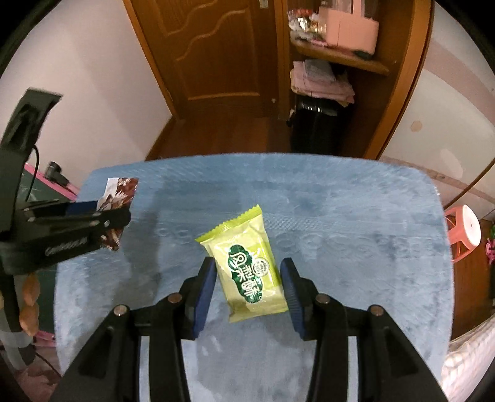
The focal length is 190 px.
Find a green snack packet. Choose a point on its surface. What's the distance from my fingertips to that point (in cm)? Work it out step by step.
Where the fingertips would meet: pixel (249, 265), depth ~ 12.9 cm
Green snack packet: pixel (238, 243), depth ~ 12.2 cm
Ahead = object depth - fingertip depth = 12.2 - 12.9 = -0.7 cm
Right of the fingertips ~ -0.8 cm
Down from the fingertips ~ -1.7 cm
Straight-line distance = sqrt(ahead**2 + right**2 + down**2) = sqrt((-0.7)**2 + (-0.8)**2 + (-1.7)**2) = 2.0 cm
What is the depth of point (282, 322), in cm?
16.4
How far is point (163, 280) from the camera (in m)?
0.195
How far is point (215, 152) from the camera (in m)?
1.153
